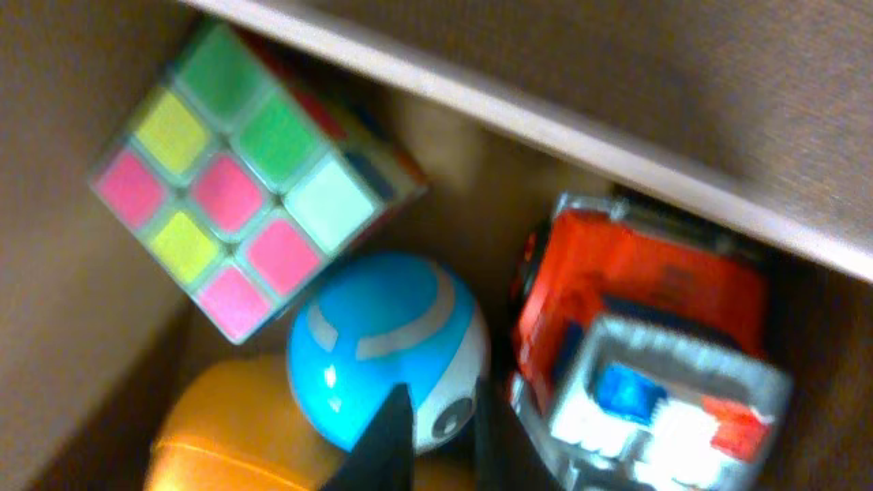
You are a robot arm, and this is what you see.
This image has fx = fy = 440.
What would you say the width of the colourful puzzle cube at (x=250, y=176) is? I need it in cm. 6.7 cm
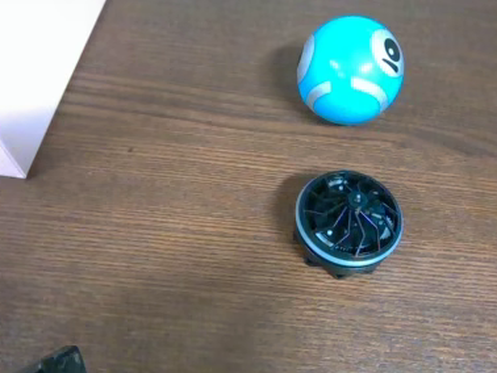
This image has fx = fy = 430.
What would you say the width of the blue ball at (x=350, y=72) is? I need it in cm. 5.7 cm
